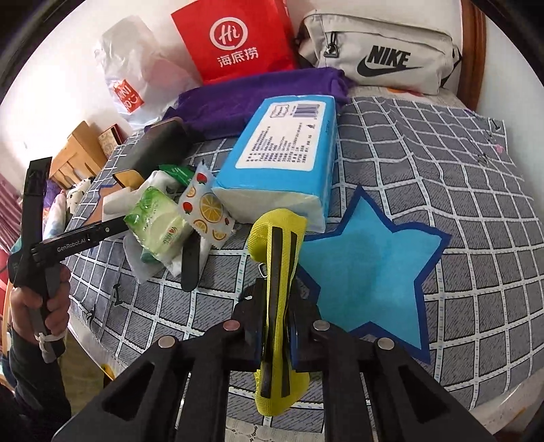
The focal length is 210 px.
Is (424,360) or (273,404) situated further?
(424,360)

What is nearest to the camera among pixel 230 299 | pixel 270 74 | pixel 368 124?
pixel 230 299

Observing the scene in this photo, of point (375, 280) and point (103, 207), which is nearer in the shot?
point (375, 280)

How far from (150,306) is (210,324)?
80 mm

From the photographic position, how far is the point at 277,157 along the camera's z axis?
16.1cm

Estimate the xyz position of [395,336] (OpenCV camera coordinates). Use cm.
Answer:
(8.7, 7.7, 12.1)

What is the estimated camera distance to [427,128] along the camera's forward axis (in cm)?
23.3

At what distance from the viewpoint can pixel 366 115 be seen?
0.861 feet

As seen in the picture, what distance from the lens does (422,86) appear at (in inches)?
11.03

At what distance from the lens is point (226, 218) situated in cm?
19.6

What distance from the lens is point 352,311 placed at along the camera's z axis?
0.459 ft

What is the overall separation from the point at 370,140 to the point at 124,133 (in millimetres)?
970

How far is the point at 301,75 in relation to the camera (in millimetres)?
346

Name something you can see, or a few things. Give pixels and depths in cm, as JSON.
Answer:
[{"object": "yellow pouch", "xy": [277, 265], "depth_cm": 9.9}, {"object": "blue star", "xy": [374, 268], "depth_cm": 15.1}]

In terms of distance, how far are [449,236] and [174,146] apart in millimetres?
366

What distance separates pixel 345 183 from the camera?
0.20 metres

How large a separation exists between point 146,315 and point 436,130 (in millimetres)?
459

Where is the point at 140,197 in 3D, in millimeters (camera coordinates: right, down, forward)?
(-167, -42, 216)
